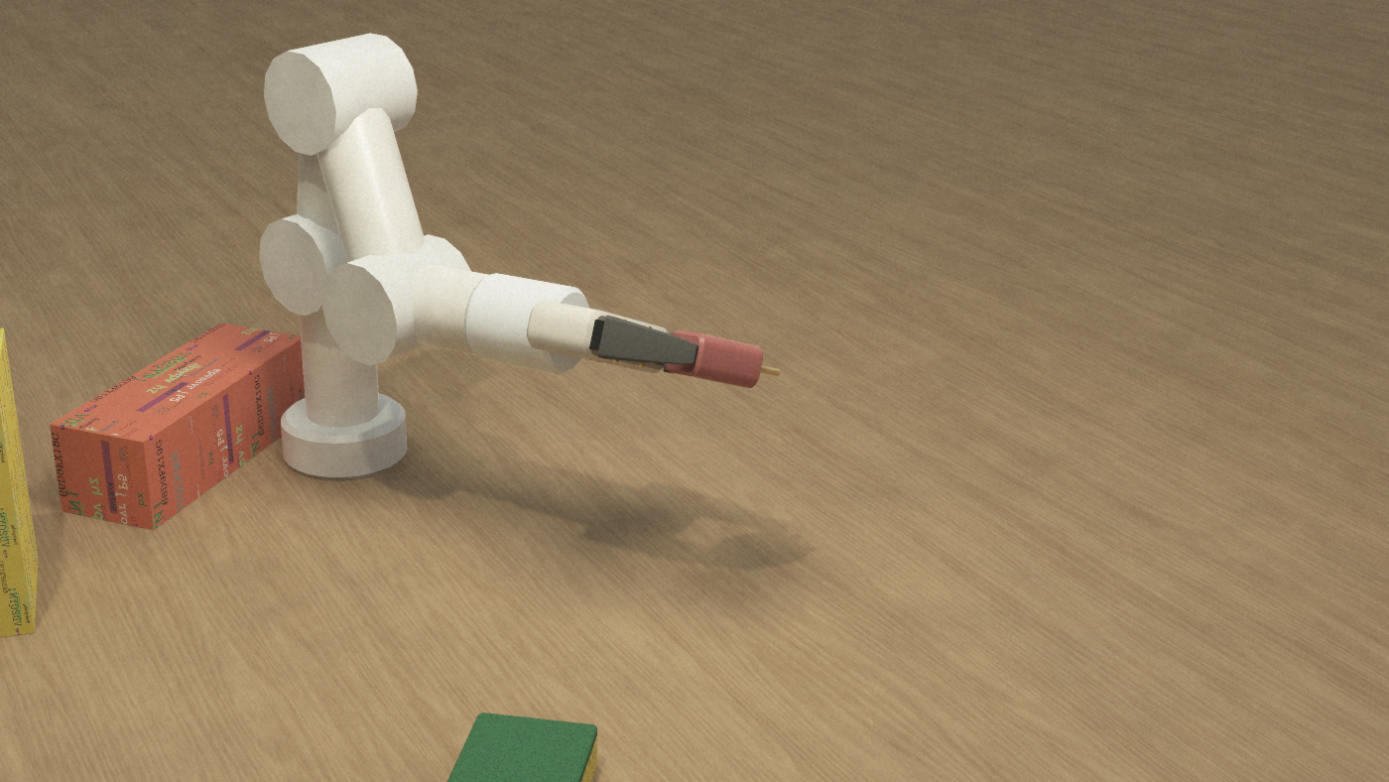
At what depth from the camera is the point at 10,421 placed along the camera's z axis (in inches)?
40.19

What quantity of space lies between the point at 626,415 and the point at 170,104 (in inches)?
44.26

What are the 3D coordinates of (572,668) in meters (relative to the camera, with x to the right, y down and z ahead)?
(-0.072, 0.165, 1.007)

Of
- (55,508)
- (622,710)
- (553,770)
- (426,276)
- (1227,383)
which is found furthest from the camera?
(1227,383)

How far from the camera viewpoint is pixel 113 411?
3.818 feet

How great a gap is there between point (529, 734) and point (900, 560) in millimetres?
334

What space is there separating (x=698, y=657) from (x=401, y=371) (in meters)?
0.492

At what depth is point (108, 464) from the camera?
44.87 inches

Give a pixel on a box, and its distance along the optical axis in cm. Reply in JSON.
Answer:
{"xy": [177, 426], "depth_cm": 115.6}

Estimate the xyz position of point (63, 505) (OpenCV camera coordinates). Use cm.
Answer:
(-43.5, 7.9, 116.8)

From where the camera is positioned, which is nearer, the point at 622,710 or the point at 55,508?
the point at 622,710

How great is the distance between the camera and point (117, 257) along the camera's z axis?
1650mm

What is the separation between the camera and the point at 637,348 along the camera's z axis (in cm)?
99.5

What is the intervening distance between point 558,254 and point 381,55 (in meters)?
0.568

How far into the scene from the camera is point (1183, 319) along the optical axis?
5.142ft

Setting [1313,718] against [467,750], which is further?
[1313,718]

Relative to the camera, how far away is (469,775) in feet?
2.847

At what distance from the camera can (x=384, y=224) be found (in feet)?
3.627
